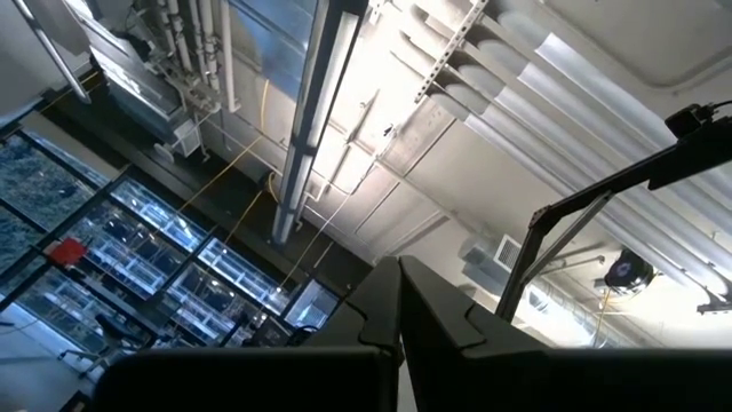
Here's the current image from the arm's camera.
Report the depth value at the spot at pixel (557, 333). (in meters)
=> 3.3 m
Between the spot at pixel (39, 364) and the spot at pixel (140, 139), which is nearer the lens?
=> the spot at pixel (39, 364)
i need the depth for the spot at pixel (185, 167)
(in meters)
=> 4.6 m
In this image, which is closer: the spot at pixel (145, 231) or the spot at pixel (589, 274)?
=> the spot at pixel (589, 274)
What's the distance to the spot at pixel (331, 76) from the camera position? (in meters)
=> 1.9 m
